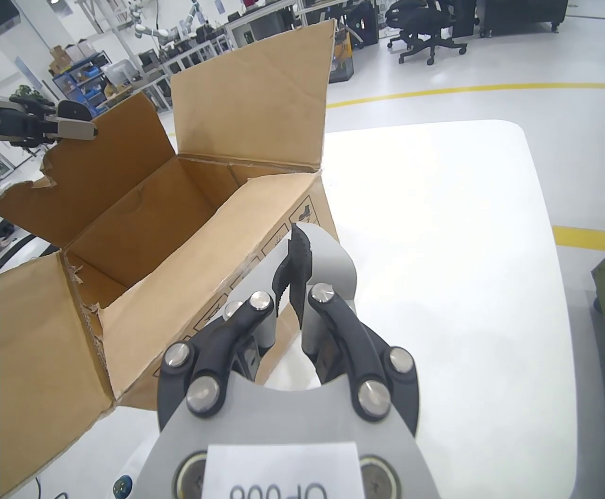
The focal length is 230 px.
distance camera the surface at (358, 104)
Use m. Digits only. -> 1.965
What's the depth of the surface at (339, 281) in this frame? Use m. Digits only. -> 0.094
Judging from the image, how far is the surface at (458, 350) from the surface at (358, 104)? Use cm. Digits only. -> 224.1
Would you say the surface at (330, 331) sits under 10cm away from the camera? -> Yep.
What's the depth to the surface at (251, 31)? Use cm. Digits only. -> 281.4
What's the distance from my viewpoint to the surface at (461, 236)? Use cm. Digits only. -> 29.5
